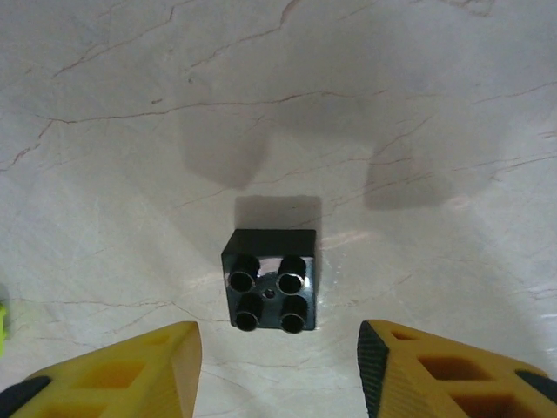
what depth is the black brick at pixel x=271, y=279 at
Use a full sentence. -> Seen from the camera, the black brick at pixel x=271, y=279 lies at a depth of 11.7 cm.
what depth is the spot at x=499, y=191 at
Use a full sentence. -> Seen from the camera, the spot at x=499, y=191 lies at a depth of 11.2 cm.
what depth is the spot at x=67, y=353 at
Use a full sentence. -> Seen from the camera, the spot at x=67, y=353 lies at a depth of 17.3 cm.
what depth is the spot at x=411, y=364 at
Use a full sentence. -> Seen from the camera, the spot at x=411, y=364 lies at a depth of 6.6 cm.
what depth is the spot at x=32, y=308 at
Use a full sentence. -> Seen from the camera, the spot at x=32, y=308 lies at a depth of 16.5 cm.
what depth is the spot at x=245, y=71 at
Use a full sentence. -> Seen from the camera, the spot at x=245, y=71 lies at a depth of 11.0 cm.
